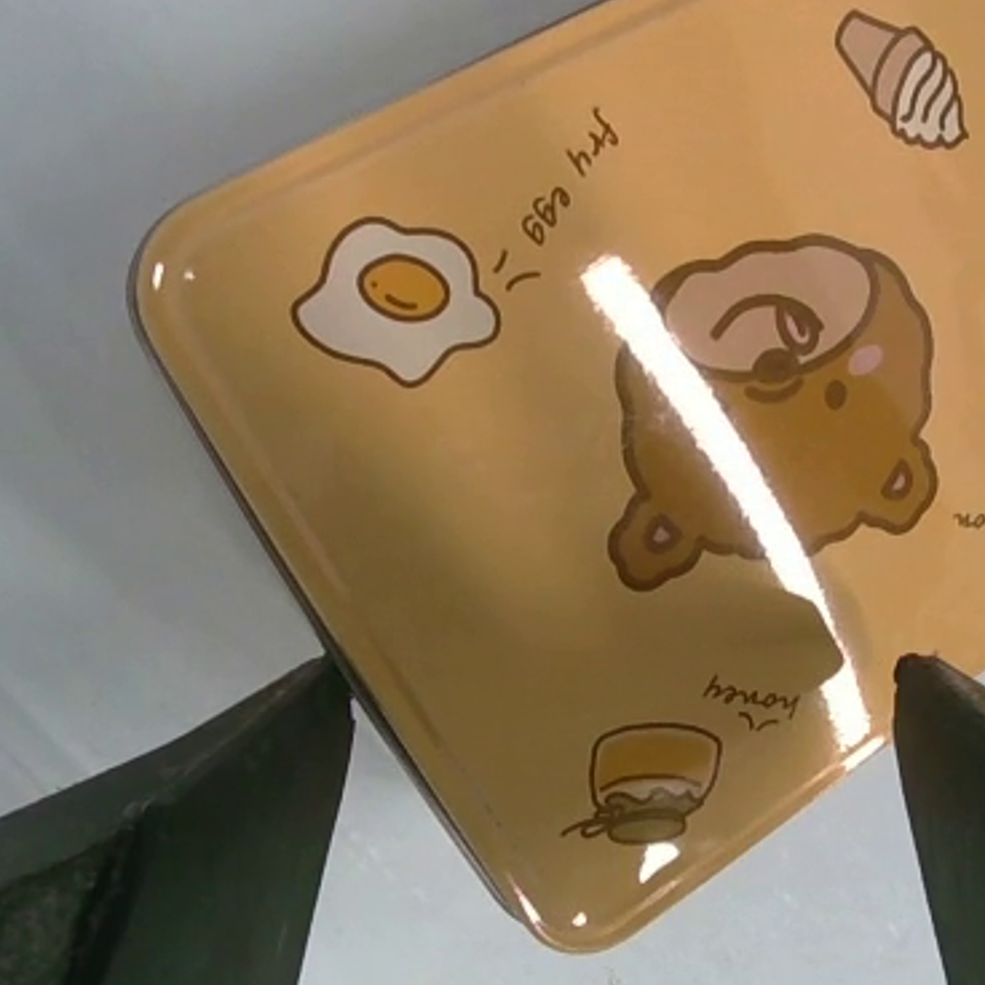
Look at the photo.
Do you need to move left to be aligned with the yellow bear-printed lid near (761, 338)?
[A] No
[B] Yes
A
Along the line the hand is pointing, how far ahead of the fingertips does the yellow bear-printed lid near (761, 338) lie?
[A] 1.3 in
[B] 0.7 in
A
